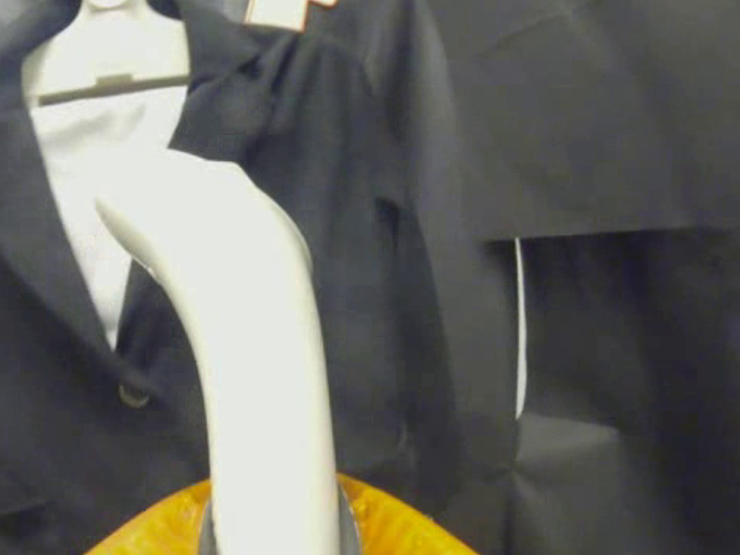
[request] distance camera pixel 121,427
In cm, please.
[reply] 28 cm
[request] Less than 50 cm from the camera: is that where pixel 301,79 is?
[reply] yes
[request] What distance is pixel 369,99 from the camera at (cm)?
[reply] 39 cm
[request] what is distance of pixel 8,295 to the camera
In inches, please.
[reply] 10 in
